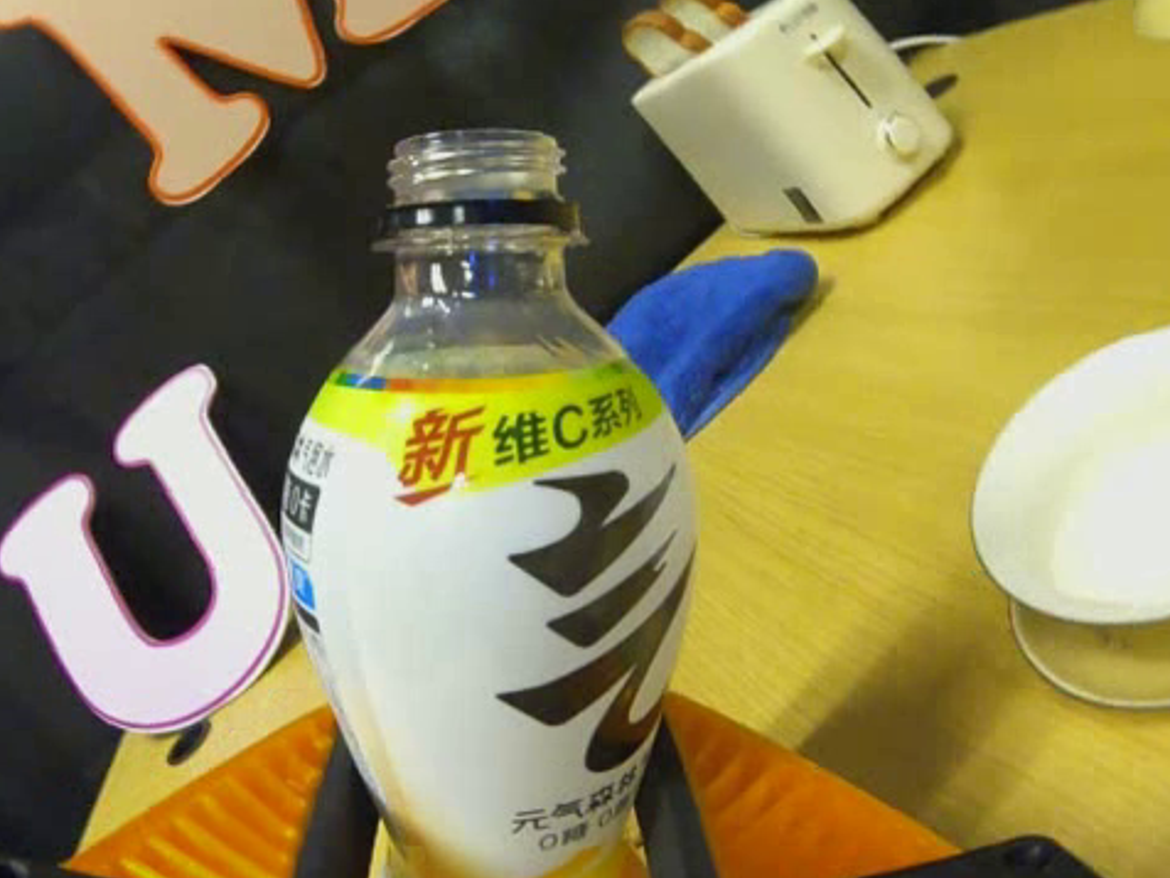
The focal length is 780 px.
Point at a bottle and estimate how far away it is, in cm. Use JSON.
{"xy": [487, 468], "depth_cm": 8.6}
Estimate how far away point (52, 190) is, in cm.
57.6
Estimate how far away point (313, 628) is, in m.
0.10
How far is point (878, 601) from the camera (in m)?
0.22
